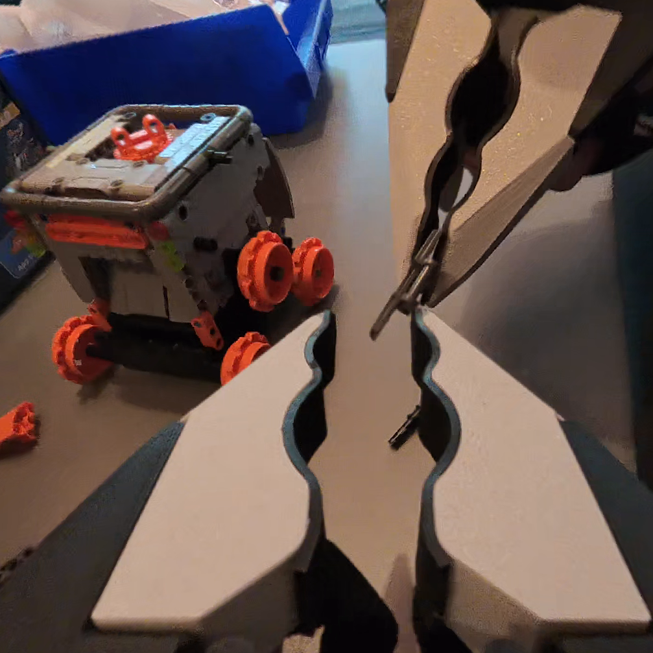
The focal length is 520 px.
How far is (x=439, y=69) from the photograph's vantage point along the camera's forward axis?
0.176 metres

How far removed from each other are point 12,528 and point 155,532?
24.9 centimetres

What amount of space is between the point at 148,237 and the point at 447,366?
170mm

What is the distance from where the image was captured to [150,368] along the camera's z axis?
29.8cm

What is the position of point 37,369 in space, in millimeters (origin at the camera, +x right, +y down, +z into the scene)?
(-182, 31, 351)

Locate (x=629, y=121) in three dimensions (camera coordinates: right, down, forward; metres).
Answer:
(0.114, -0.075, 0.193)

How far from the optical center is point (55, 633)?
0.201 ft

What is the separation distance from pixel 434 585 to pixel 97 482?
0.823ft

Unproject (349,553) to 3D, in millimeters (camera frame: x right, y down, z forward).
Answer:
(11, 99, 216)

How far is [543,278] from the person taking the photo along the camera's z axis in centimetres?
29.9

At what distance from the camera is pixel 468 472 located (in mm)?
80

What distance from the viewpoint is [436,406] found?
0.098 metres

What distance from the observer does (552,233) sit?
324mm

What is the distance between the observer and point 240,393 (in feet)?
0.336

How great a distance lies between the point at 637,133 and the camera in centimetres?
22.3
